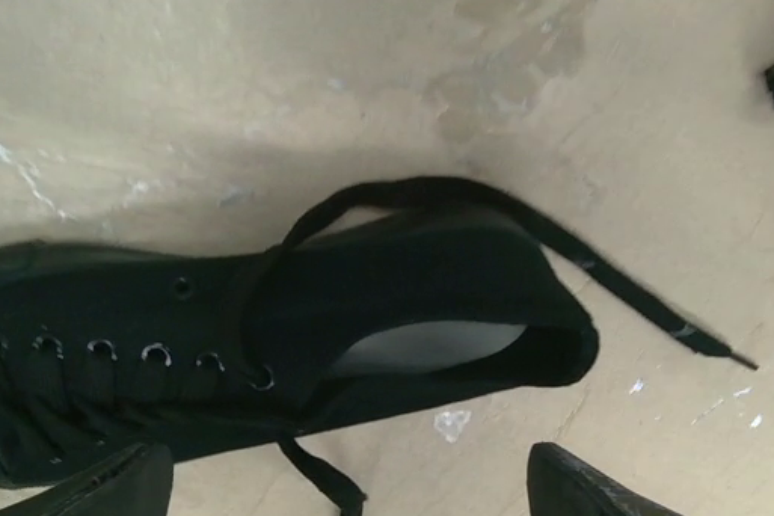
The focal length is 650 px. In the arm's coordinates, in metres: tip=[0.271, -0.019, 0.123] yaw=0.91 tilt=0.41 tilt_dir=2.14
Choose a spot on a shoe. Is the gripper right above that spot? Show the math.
Shoe: pixel (58, 352)
Where the gripper would land: (328, 354)
Gap right in the image ≈ -0.082 m
Gap up in the image ≈ 0.000 m
Image right, in the arm's axes = (cos(yaw), sin(yaw)) = (cos(0.91), sin(0.91)) = (0.614, 0.790)
Image up, in the arm's axes = (-sin(yaw), cos(yaw)) = (-0.790, 0.614)
Move = gap right × image right + gap up × image up = -0.082 × (0.614, 0.790) + 0.000 × (-0.790, 0.614) = (-0.050, -0.065) m
New position = tip + move = (0.271, -0.019) + (-0.050, -0.065) = (0.221, -0.084) m
Length of the move = √((-0.050)² + (-0.065)²) = 0.082 m
Lined up (within 0.02 m)? 0.082 ≥ 0.02, so no
